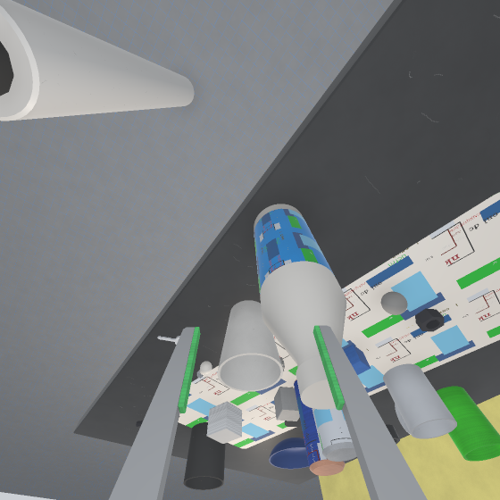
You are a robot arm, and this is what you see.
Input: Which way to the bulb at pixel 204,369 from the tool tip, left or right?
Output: It's left for the bulb at pixel 204,369.
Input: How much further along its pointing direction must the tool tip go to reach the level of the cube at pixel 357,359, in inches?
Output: I'd say 5.9 in.
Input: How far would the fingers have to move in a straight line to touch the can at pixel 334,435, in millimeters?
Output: Roughly 307 mm.
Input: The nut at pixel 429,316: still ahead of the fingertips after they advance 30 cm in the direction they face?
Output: nope
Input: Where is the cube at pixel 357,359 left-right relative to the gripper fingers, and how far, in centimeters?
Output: That's 17.5 cm right.
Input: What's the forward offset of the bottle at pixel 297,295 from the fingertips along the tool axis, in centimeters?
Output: 2.8 cm or so.
